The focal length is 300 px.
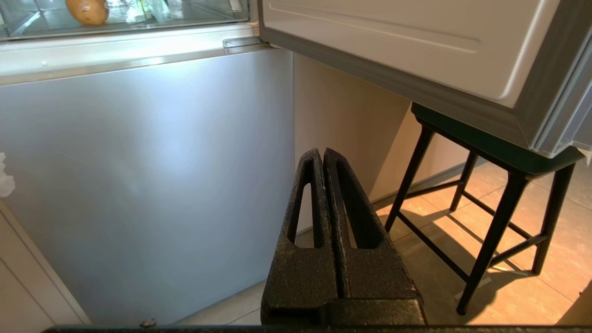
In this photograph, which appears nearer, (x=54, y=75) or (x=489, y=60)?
(x=489, y=60)

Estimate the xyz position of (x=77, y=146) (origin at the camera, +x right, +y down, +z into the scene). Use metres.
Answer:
(-0.418, -0.040, 0.568)

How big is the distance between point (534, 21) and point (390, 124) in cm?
90.3

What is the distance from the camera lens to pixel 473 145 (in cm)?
78.7

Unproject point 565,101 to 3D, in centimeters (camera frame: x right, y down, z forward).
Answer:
(21.5, -5.2, 23.8)

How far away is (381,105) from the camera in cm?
104.7

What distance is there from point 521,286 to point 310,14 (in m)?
1.210

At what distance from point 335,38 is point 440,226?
114.5cm

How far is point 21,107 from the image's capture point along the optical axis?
1.640 ft

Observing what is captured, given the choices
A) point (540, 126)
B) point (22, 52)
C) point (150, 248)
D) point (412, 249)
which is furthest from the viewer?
point (412, 249)

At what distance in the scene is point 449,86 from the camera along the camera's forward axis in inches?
12.41

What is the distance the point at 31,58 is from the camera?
526 millimetres

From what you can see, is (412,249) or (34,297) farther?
(412,249)

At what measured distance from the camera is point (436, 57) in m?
0.314

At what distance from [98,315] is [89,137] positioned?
0.512 metres

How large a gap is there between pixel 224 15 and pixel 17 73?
0.395 metres

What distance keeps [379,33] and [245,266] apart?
2.705 ft

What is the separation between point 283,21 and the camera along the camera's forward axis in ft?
1.841

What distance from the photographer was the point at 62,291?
79.6 centimetres

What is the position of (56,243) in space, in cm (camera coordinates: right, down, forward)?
(-51.3, 16.1, 63.8)

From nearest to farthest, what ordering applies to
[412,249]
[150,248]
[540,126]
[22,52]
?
[540,126], [22,52], [150,248], [412,249]

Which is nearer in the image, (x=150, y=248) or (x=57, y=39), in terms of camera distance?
(x=57, y=39)

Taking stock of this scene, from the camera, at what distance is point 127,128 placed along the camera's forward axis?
0.598 m
